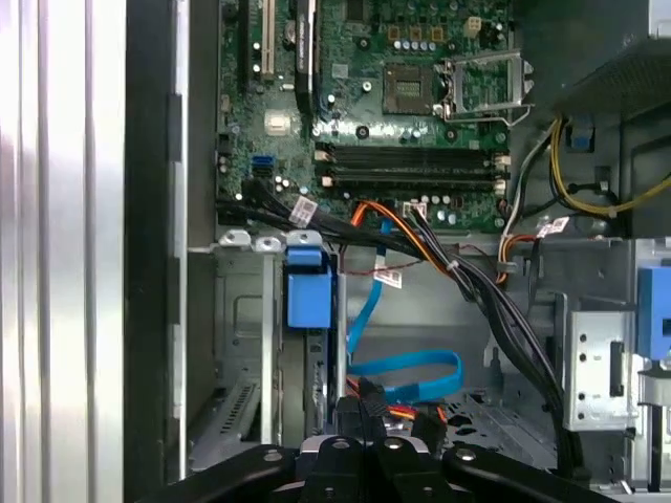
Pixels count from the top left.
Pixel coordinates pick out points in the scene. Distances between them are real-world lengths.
1. Distance between pixel x=285, y=123 and pixel x=538, y=256 please
No need to be exact.
0.22m
2. I'd like the distance from the camera to pixel x=538, y=256. No need to be exact.
0.29m
3. Camera distance of pixel x=285, y=123? No need to be exact.
0.35m
4. From this vantage point, how far off is pixel x=584, y=90? No need to be exact.
0.28m
5. Find the real distance, not the image one, between pixel x=164, y=385 and pixel x=16, y=248. No need to be exact.
0.27m
6. the depth at pixel x=164, y=385? No need to be exact.
0.19m
7. When you look at this photo, can you tell me which of the two, pixel x=398, y=221 or pixel x=16, y=248, is positioned farther away from the camera that took it?
pixel x=16, y=248
